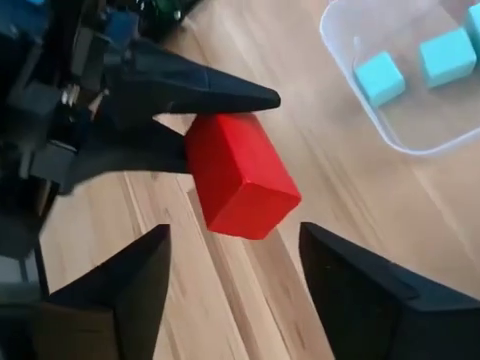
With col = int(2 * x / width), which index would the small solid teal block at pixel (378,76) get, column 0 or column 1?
column 1
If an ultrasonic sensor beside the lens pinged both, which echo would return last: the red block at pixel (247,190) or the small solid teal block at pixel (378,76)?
the small solid teal block
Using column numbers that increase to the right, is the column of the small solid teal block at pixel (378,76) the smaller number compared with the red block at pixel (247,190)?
no
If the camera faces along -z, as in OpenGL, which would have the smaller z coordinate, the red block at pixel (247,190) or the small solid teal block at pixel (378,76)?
the small solid teal block
